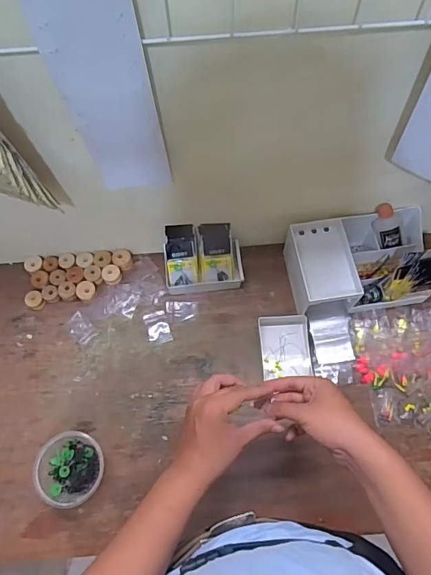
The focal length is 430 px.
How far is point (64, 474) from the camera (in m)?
0.640
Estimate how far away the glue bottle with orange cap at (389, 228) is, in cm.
75.8
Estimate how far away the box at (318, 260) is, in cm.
75.6
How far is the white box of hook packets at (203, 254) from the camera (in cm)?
77.9
